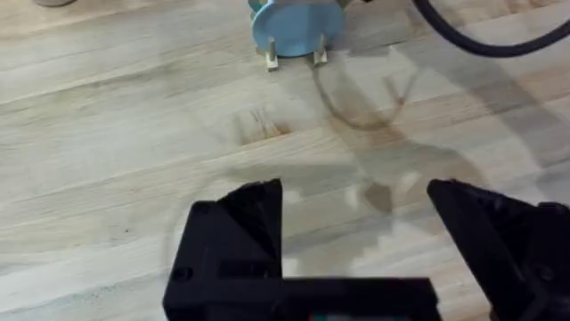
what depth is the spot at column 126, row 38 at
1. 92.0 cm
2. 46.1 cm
2. 46.1 cm
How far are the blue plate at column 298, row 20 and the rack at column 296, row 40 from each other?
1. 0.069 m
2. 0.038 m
2. 0.038 m
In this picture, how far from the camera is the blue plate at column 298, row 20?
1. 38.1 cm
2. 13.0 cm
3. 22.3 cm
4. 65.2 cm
1. 38.1 cm
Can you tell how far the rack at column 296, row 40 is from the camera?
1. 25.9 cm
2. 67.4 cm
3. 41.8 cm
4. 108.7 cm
3. 41.8 cm
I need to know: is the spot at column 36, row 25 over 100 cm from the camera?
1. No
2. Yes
1. No
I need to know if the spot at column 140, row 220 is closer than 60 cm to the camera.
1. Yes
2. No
1. Yes
